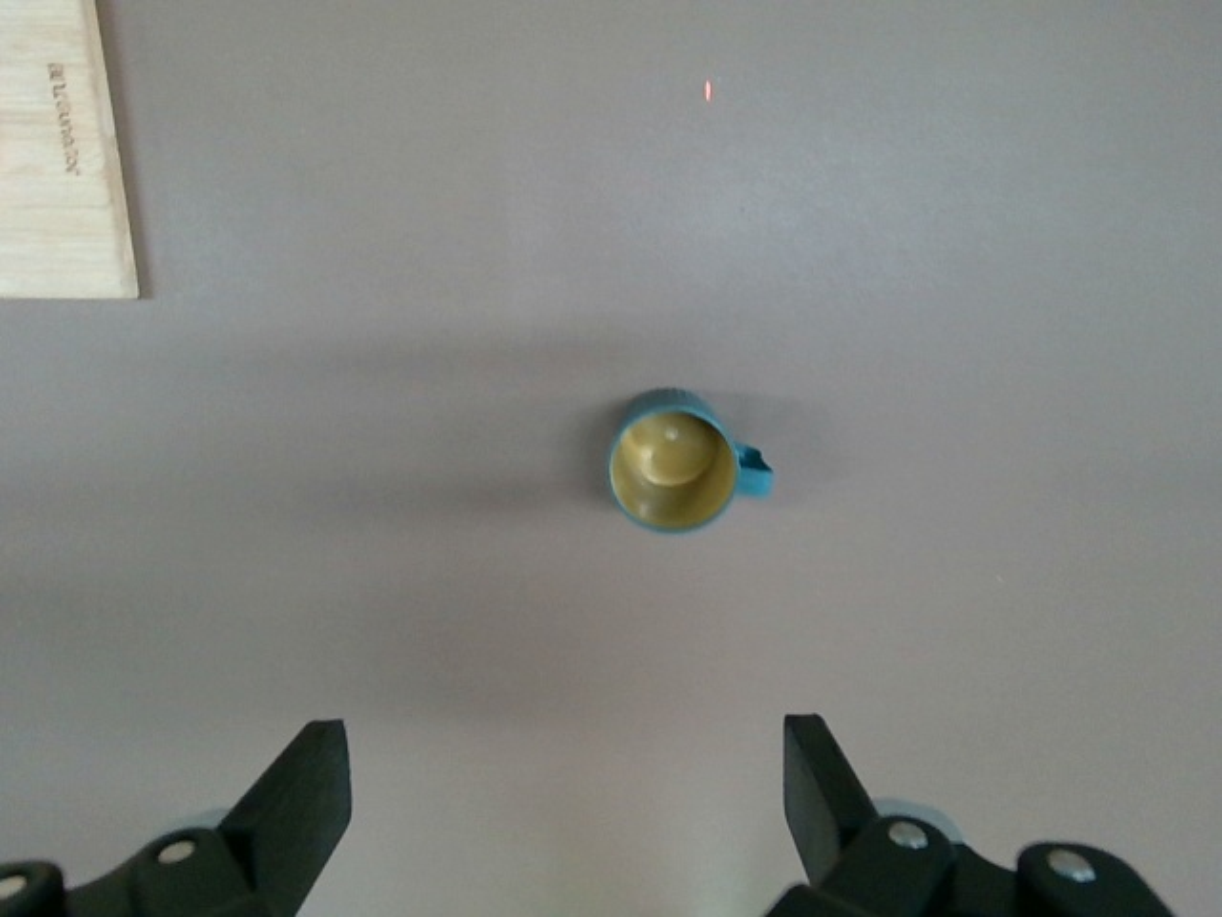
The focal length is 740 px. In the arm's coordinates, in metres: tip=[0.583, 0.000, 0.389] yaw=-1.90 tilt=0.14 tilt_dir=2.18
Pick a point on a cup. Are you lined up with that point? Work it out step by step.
Cup: pixel (676, 469)
Where the gripper would land: (640, 421)
Offset right in the image ≈ 0.027 m
Offset up in the image ≈ -0.036 m
Image right, in the arm's axes = (cos(yaw), sin(yaw)) = (cos(-1.90), sin(-1.90)) = (-0.323, -0.946)
Image up, in the arm's axes = (-sin(yaw), cos(yaw)) = (0.946, -0.323)
Move = offset right × image right + offset up × image up = 0.027 × (-0.323, -0.946) + (-0.036) × (0.946, -0.323) = (-0.043, -0.014) m
Goal = tip + move = (0.583, 0.000) + (-0.043, -0.014) = (0.540, -0.014) m
Length of the move = √((-0.043)² + (-0.014)²) = 0.045 m
Lined up (within 0.02 m)? 0.045 ≥ 0.02, so no
